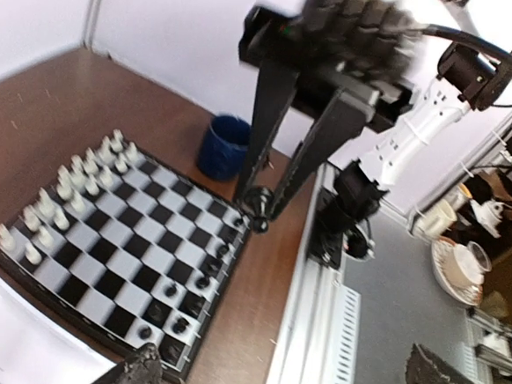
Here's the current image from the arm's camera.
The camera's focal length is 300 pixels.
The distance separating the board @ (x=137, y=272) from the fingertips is 28 cm.
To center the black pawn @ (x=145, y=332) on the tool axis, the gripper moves 15 cm to the left and 15 cm down.
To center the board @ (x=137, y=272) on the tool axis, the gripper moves 17 cm to the left and 11 cm down.
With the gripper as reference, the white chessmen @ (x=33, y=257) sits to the left.
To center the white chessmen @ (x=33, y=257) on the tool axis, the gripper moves 28 cm to the left and 6 cm down.
